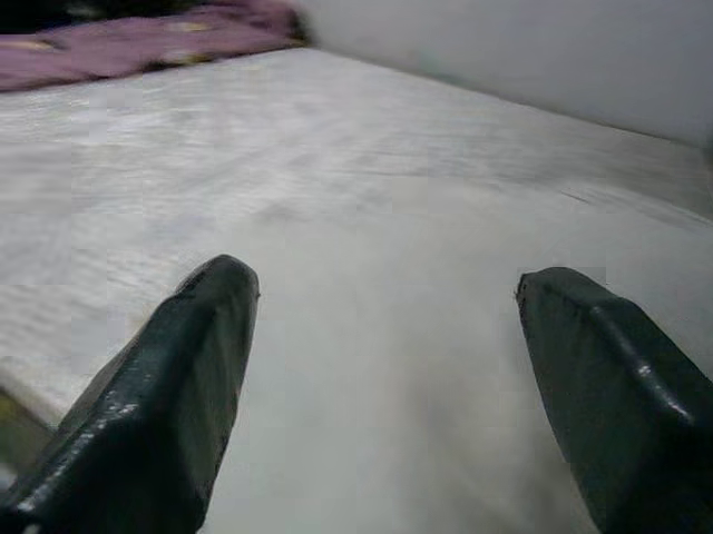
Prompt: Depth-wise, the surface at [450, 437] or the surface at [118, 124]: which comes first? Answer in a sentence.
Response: Comparing how far the surface at [450, 437] and the surface at [118, 124] are from the camera, the nearer is the surface at [450, 437].

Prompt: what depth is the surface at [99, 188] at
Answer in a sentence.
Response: Measured from the camera, the surface at [99, 188] is 63.6 centimeters away.

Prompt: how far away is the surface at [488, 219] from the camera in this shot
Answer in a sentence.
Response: From where the picture was taken, the surface at [488, 219] is about 31.2 centimeters away.

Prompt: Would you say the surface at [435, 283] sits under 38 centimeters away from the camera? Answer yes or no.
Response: yes

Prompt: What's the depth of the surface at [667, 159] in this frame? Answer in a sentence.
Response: From the viewpoint of this photo, the surface at [667, 159] is 95.1 centimeters away.

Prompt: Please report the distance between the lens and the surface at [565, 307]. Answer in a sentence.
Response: As far as I can tell, the surface at [565, 307] is 8.2 centimeters from the camera.

